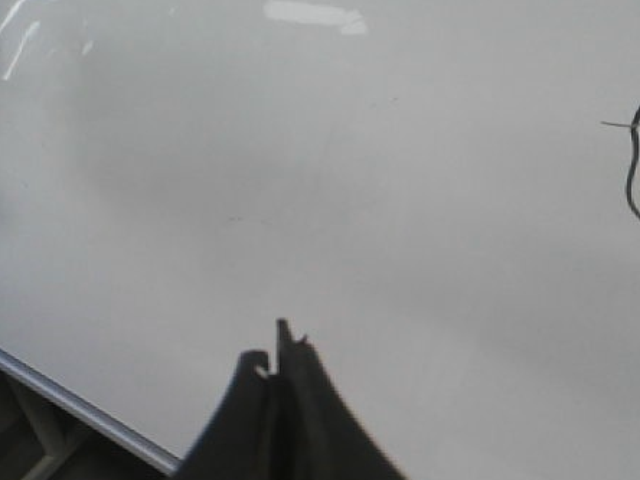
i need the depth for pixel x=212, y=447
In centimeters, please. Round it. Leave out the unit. 8
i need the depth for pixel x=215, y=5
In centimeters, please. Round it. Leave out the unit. 48
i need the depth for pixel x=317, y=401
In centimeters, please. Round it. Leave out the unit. 9
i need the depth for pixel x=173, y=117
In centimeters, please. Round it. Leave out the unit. 50
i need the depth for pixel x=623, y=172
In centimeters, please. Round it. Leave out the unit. 37
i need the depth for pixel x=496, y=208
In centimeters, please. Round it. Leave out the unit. 40
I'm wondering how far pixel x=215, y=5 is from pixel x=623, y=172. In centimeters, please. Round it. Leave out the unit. 28
